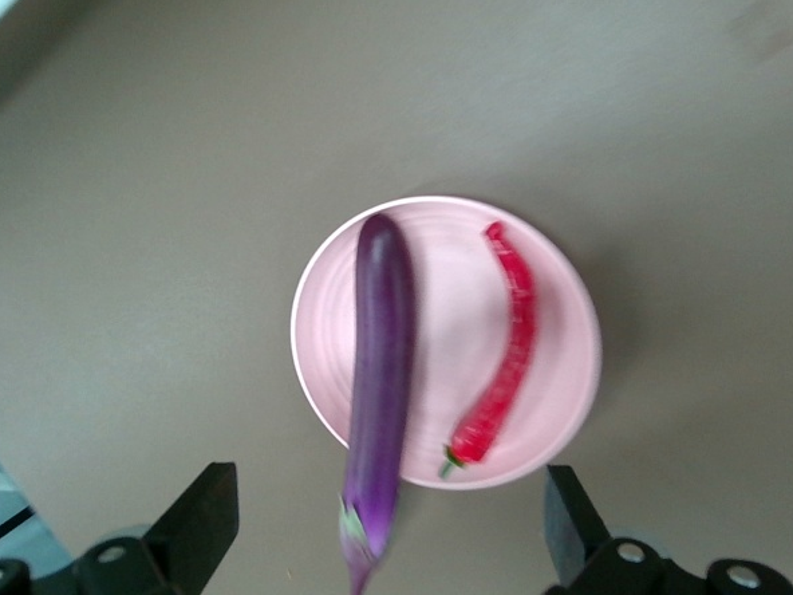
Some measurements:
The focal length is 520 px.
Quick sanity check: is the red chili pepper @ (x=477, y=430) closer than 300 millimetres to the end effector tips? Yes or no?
Yes
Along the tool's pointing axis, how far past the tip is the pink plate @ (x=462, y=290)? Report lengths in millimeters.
Roughly 177 millimetres
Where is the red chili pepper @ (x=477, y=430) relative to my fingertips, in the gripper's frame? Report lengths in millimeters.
Right: 44 millimetres / down: 52 millimetres / forward: 172 millimetres
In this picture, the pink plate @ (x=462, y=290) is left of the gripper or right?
Right
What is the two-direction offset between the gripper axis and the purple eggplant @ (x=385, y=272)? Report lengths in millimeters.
Left: 15 millimetres / up: 53 millimetres
